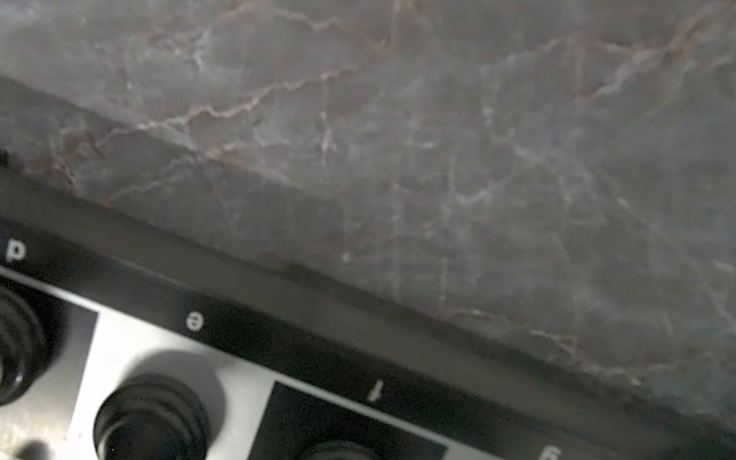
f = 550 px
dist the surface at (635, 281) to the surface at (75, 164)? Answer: 10.6 cm
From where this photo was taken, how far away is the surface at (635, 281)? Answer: 11.0 cm
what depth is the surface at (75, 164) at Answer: 9.8 cm
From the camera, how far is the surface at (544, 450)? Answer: 9.5 cm
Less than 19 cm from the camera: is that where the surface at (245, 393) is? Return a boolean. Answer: True
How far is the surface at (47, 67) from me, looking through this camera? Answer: 9.5 cm
